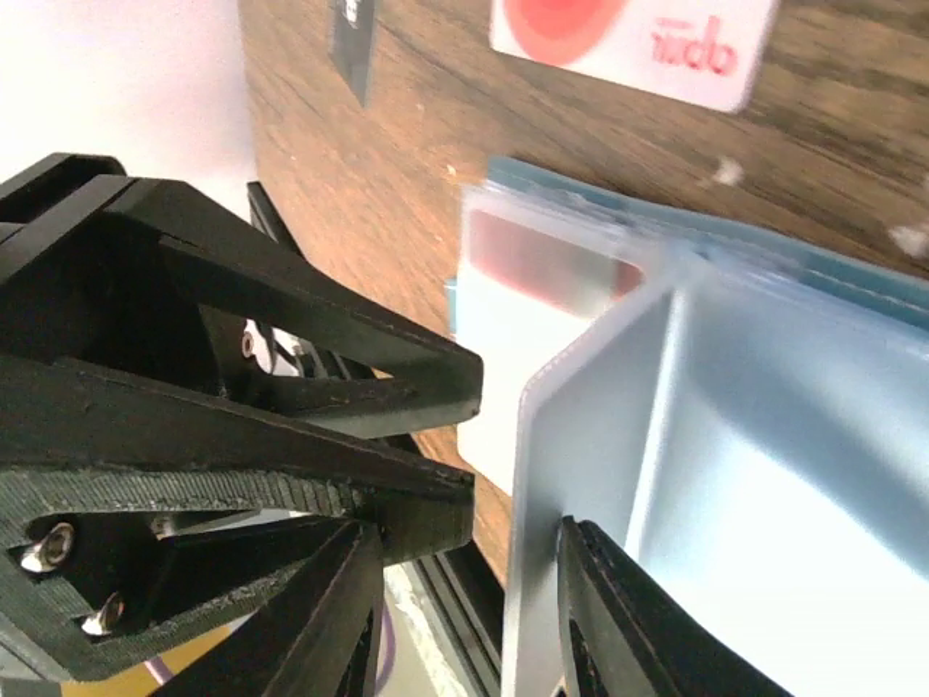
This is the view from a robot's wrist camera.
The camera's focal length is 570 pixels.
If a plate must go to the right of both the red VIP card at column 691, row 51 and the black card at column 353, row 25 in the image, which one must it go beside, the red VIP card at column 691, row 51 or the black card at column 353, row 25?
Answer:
the red VIP card
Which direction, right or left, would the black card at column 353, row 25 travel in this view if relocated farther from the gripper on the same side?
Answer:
left
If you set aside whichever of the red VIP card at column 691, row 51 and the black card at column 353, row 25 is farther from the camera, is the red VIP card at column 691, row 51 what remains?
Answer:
yes
